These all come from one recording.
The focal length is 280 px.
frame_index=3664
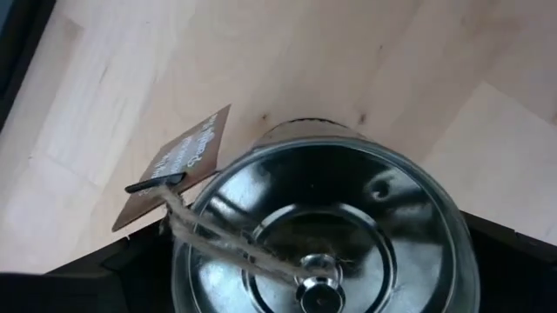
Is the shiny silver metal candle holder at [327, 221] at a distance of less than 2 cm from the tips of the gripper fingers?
no
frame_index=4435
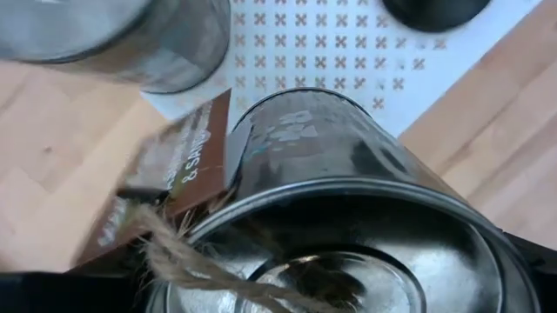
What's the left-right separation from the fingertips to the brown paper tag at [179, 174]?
3.6 cm left
